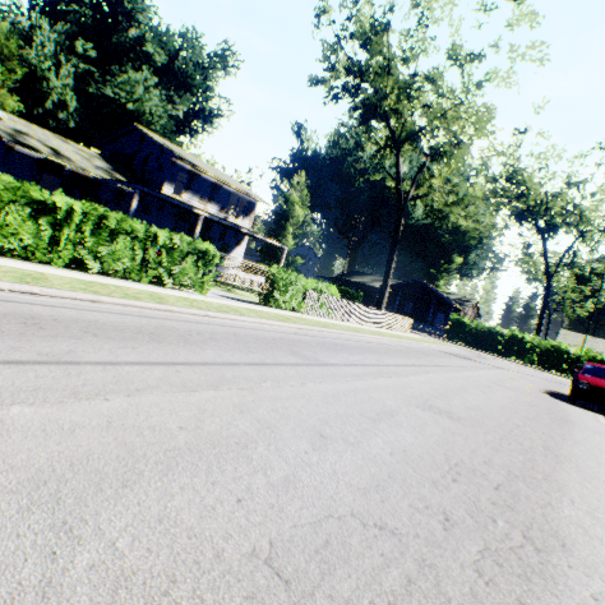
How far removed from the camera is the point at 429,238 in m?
74.2

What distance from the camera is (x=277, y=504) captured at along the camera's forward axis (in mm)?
2494

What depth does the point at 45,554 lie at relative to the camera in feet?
5.54

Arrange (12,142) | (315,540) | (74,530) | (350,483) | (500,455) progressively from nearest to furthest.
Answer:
1. (74,530)
2. (315,540)
3. (350,483)
4. (500,455)
5. (12,142)

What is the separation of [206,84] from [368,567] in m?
55.8

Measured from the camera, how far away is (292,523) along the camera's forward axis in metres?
2.34

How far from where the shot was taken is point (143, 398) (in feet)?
11.9

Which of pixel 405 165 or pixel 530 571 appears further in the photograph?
pixel 405 165

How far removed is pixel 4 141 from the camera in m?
23.7

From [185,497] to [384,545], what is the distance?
1.17 meters

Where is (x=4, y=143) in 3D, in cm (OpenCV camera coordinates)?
(-1658, -889, 2365)

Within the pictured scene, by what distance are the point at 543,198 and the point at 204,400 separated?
56383mm

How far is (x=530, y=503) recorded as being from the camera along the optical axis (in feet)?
11.8

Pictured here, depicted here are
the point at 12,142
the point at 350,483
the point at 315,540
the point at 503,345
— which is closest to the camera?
the point at 315,540

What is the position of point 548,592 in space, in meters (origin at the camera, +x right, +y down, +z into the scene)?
(1.43, 1.68, 2.30)

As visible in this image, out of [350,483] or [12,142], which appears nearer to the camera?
[350,483]

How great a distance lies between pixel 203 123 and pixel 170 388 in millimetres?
50934

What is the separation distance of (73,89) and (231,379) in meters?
49.1

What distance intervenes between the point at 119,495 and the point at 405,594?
1.53 meters

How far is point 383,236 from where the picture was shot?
254 ft

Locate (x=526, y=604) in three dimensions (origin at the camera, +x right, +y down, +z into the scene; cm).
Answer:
(121, 163, 215)

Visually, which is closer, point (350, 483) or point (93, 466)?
point (93, 466)

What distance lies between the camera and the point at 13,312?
212 inches
